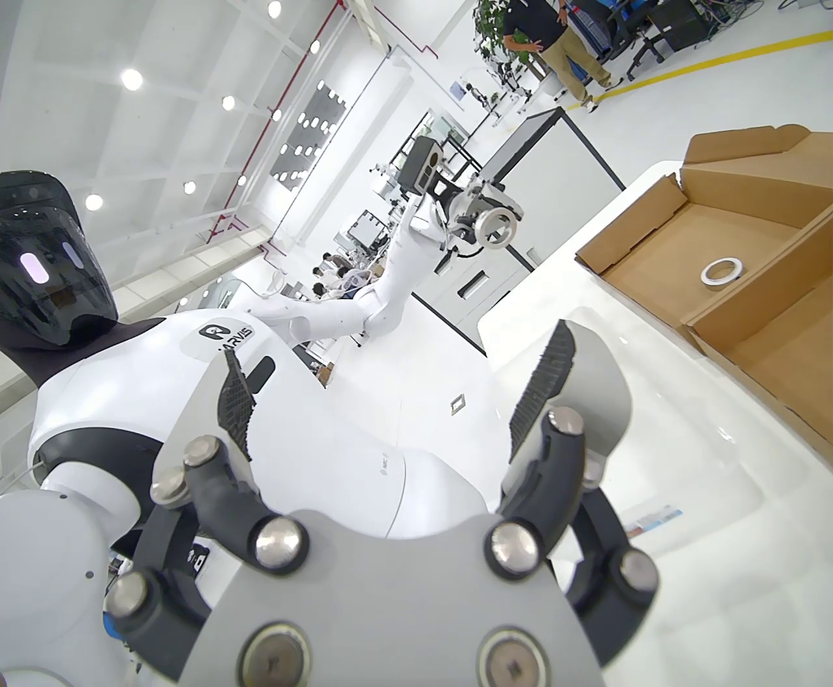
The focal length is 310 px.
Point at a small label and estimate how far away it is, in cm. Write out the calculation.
Pixel: (224, 332)
Opposite edges: (187, 354), (244, 323)
Span in pixels = sqrt((244 - 187)^2 + (354 - 323)^2) = 65 px
True span ≈ 8.3 cm
Distance = focal length * true span / span in pixels = 310 * 8.3 / 65 = 39.6 cm
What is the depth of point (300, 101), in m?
5.151
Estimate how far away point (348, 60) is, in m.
5.088
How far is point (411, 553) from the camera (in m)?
0.055
